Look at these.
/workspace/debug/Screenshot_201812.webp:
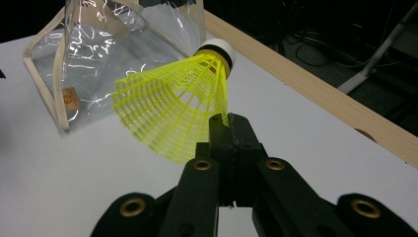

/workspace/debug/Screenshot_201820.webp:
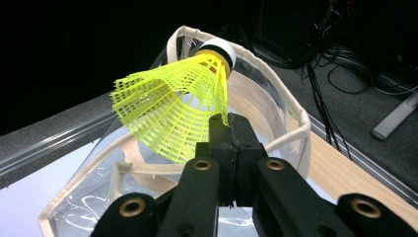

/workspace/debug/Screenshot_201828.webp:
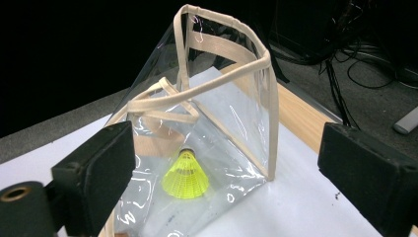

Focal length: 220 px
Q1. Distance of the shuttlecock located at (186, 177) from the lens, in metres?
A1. Around 0.303 metres

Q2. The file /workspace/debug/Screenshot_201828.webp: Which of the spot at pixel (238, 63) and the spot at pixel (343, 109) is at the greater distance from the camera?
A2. The spot at pixel (343, 109)

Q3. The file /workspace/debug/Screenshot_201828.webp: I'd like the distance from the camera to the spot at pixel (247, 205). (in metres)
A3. Around 0.305 metres

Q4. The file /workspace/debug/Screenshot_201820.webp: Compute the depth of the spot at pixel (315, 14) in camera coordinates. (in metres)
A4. Around 1.253 metres

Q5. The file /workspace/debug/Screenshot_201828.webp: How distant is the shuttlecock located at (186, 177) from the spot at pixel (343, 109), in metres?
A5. Around 1.210 metres

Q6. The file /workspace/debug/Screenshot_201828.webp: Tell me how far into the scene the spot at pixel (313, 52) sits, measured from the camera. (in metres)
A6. Around 1.468 metres

